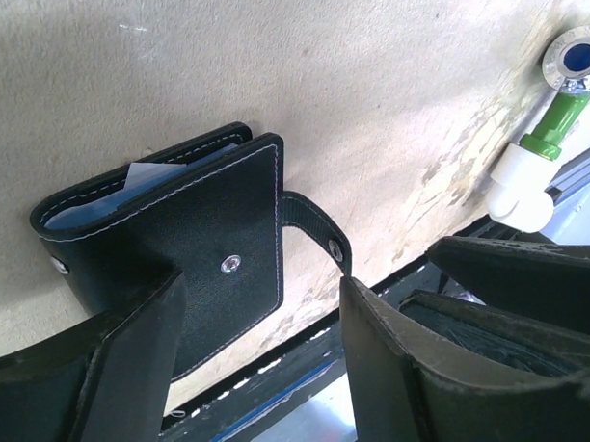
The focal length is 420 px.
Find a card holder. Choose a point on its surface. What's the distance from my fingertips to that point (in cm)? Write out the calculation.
Where the fingertips would meet: pixel (260, 282), depth: about 14.8 cm
Card holder: pixel (201, 224), depth: about 13.8 cm
Forward = object depth - fingertip depth = 13.8 - 14.8 = -1.0 cm
Right of the fingertips: about -1.9 cm
Down from the fingertips: about -2.1 cm
Straight-line distance = sqrt(forward^2 + right^2 + down^2) = sqrt((-1.0)^2 + (-1.9)^2 + (-2.1)^2) = 3.0 cm
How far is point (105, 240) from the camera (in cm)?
11.6
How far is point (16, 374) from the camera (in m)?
0.06
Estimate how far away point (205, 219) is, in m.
0.14
